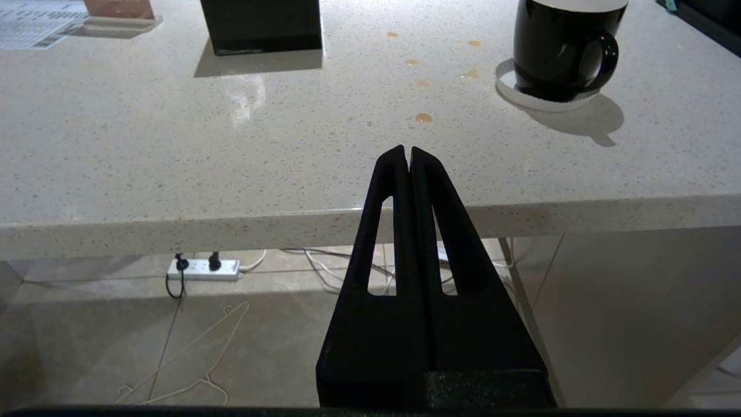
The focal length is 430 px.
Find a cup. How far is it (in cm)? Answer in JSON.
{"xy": [571, 9], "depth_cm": 38.3}
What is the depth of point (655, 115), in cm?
41.3
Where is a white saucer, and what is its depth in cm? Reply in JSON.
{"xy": [524, 100], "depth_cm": 42.8}
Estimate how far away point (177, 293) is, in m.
1.29
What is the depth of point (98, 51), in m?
0.55
